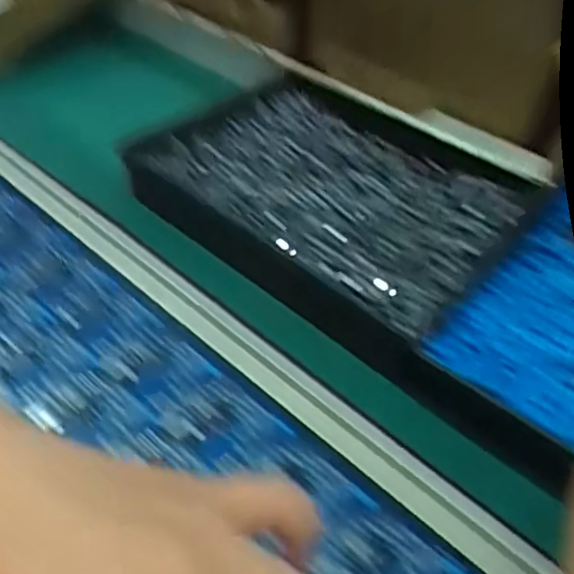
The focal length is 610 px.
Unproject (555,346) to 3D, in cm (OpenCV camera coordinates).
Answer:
(13.0, 2.9, 29.5)

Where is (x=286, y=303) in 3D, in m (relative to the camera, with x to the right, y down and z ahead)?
(0.000, 0.009, 0.316)

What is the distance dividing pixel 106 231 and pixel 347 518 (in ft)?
0.74

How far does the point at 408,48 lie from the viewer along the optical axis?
2.074 feet

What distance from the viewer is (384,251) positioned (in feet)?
1.09

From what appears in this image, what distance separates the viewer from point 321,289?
0.964ft

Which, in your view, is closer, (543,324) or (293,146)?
(543,324)

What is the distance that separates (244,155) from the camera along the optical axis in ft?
1.31

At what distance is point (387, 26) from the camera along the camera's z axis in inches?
23.59

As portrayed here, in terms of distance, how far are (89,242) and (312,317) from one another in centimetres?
16.1

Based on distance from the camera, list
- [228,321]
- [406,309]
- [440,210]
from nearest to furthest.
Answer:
1. [406,309]
2. [228,321]
3. [440,210]

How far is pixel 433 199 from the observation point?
1.237 ft

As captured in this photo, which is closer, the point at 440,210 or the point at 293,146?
the point at 440,210

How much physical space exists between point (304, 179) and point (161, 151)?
0.09m

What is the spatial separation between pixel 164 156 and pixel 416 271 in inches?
6.78

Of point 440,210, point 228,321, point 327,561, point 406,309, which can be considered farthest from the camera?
point 440,210

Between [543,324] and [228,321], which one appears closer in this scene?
[543,324]

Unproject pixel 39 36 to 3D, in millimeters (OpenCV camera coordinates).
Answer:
(-201, -204, 497)

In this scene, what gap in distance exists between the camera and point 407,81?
674 millimetres

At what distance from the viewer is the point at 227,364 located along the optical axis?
1.046ft

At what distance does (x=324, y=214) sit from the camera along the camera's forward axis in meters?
0.36

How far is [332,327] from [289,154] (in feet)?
0.48
